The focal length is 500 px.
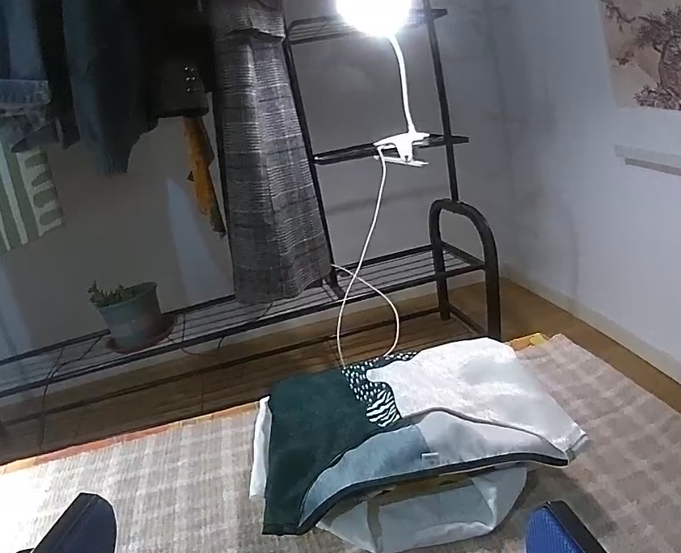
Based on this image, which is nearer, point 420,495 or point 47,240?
point 420,495

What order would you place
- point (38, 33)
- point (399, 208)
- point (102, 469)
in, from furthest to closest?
point (399, 208), point (38, 33), point (102, 469)

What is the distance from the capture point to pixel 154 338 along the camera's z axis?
106.9cm

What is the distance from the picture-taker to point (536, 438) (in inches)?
14.81

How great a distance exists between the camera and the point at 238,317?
1160 millimetres

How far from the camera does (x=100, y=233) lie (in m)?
1.369

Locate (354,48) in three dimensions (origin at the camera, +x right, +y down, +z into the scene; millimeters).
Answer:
(49, -697, 1397)

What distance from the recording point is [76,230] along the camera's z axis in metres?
1.346

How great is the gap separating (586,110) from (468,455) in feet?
3.514

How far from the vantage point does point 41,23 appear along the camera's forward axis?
67.6cm

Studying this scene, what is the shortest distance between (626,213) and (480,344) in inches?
32.00

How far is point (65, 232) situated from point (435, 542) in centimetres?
139.5

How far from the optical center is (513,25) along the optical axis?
4.252 ft

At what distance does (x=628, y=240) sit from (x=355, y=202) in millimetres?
825

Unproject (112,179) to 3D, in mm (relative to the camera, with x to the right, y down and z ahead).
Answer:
(-662, -304, 1338)

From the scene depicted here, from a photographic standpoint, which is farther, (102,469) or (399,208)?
(399,208)

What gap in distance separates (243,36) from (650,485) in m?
0.835

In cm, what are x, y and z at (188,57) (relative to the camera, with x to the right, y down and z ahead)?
(-24.9, -38.1, 76.3)

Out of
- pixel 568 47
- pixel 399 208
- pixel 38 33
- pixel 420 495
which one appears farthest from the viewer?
pixel 399 208

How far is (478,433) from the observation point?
0.395 m

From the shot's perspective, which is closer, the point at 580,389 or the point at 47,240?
the point at 580,389

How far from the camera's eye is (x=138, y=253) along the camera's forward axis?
1.417m

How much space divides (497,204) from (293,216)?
3.146 feet
